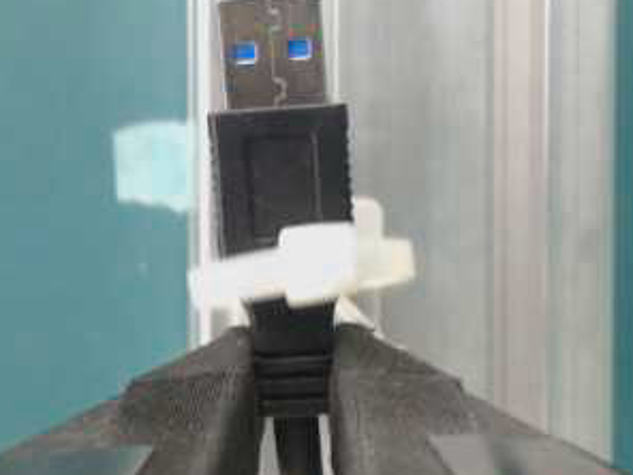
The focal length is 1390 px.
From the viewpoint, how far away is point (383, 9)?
214mm

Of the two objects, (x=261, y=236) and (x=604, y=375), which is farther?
(x=604, y=375)

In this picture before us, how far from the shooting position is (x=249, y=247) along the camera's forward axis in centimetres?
15.3

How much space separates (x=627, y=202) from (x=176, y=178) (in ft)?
0.25

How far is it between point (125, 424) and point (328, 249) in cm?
4.8

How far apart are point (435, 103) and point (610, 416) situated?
2.18 inches

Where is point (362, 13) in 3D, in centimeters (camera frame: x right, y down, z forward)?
(0.7, -3.4, 21.4)

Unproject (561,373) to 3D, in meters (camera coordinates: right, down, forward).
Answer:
(0.038, 0.021, 0.214)

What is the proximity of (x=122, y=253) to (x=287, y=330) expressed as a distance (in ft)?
0.24

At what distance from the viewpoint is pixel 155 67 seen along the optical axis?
224 mm

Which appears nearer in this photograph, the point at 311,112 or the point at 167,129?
the point at 311,112

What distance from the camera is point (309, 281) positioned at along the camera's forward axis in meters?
0.15

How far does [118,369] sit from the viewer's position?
22.2 cm

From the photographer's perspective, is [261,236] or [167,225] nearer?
[261,236]

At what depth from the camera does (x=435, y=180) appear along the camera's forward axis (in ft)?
0.70

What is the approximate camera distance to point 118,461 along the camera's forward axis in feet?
0.32

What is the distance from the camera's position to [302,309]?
0.508 ft

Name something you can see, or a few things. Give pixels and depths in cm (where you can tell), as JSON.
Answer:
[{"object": "silver rail", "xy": [495, 103], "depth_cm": 21.5}, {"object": "USB cable", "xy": [281, 167]}, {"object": "white ring", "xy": [304, 272]}]
